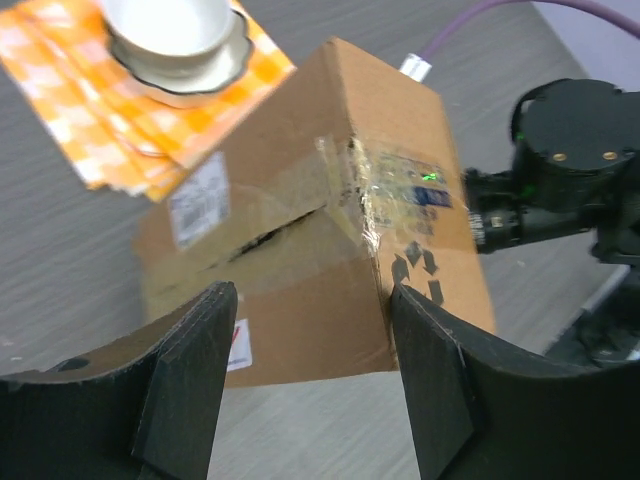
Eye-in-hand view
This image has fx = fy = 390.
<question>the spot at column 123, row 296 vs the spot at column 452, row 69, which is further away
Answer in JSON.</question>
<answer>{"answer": "spot at column 452, row 69"}</answer>
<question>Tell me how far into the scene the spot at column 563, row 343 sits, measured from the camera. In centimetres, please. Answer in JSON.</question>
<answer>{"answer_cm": 48.4}</answer>
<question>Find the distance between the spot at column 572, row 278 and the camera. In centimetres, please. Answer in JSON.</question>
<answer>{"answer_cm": 51.8}</answer>
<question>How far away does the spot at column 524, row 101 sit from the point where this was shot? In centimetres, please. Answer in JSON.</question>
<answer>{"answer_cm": 21.4}</answer>
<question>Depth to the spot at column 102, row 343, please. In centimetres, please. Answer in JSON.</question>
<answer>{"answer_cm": 34.4}</answer>
